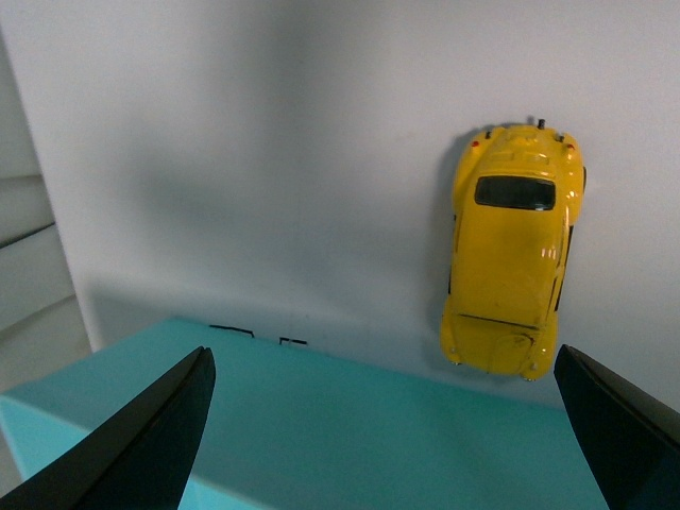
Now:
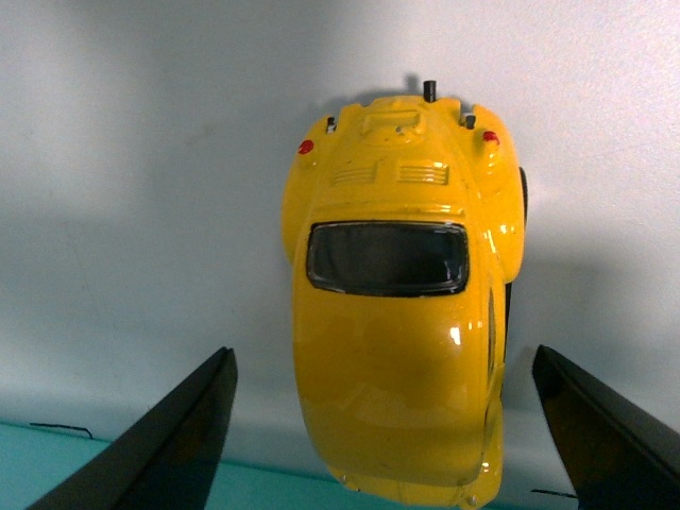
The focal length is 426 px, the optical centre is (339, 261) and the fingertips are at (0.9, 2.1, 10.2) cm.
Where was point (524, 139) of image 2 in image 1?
[587, 154]
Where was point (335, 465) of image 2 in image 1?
[457, 321]
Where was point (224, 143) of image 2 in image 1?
[418, 143]
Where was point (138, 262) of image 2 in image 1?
[339, 210]
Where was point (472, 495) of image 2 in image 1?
[534, 362]
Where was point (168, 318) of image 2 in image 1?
[345, 249]
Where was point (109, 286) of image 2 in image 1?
[313, 224]
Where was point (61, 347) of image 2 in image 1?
[260, 266]
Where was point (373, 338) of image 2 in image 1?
[505, 227]
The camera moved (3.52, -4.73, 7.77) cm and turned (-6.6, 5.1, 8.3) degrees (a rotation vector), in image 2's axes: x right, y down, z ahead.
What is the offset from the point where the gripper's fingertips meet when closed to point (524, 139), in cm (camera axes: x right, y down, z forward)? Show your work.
Match in image 1: (587, 154)
Lens distortion: small
Without the rotation = (587, 154) rotated by (6.6, -5.1, -8.3) degrees = (526, 74)
Shift in y = 74 - 139 = -65 px
Pixels from centre = 74 - 261 = -187 px
Depth = (focal length · move down - pixels from centre · move ahead) / shift = (426 · (-4.73) - (-187) · 7.77) / (-65) = (-2014.98 - (-1452.99)) / (-65) = -561.99 / (-65) = 8.6 cm
Right of the camera = (x - centre x) · depth / focal length = (524 - 339) · 8.6 / 426 = 3.7 cm
Down from the camera = (y - centre y) · depth / focal length = (139 - 261) · 8.6 / 426 = -2.5 cm
Offset = (right, down, depth) - fingertips = (3.7, -2.5, 8.6) - (0.9, 2.1, 10.2) = (2.8, -4.6, -1.6) cm
If I closed now, would that point be between the fingertips? no
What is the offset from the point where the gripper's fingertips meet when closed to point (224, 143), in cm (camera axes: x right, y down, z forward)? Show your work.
Match in image 1: (418, 143)
Lens distortion: small
Without the rotation = (418, 143) rotated by (6.6, -5.1, -8.3) degrees = (360, 82)
Shift in x = 360 - 224 = 136 px
Pixels from centre = 360 - 339 = 21 px
Depth = (focal length · move right - pixels from centre · move ahead) / shift = (426 · 3.52 - 21 · 7.77) / 136 = (1499.52 - 163.17) / 136 = 1336.35 / 136 = 9.8 cm
Right of the camera = (x - centre x) · depth / focal length = (224 - 339) · 9.8 / 426 = -2.6 cm
Down from the camera = (y - centre y) · depth / focal length = (143 - 261) · 9.8 / 426 = -2.7 cm
Offset = (right, down, depth) - fingertips = (-2.6, -2.7, 9.8) - (0.9, 2.1, 10.2) = (-3.5, -4.8, -0.4) cm
If I closed now, would that point be between the fingertips? no
